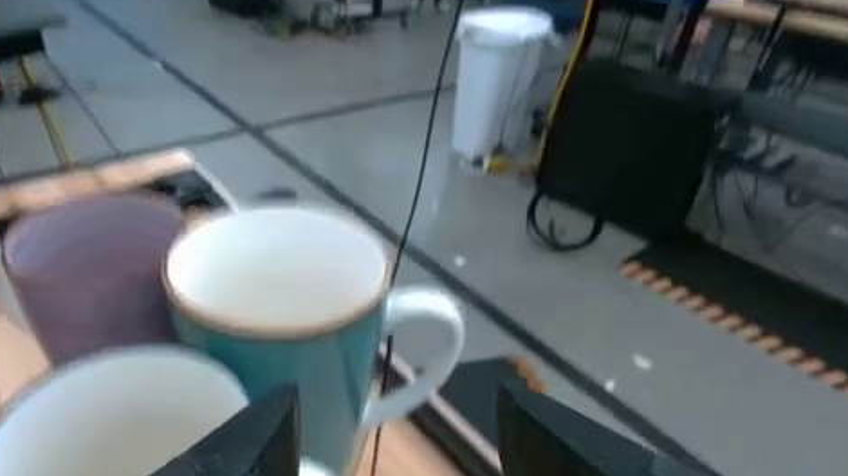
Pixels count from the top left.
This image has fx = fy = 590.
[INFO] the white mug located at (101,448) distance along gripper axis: 7.0 centimetres
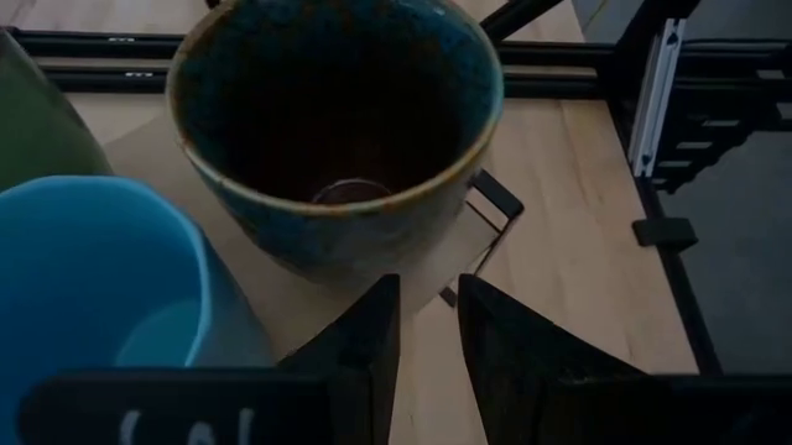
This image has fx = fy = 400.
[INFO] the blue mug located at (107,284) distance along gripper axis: 3.9 centimetres
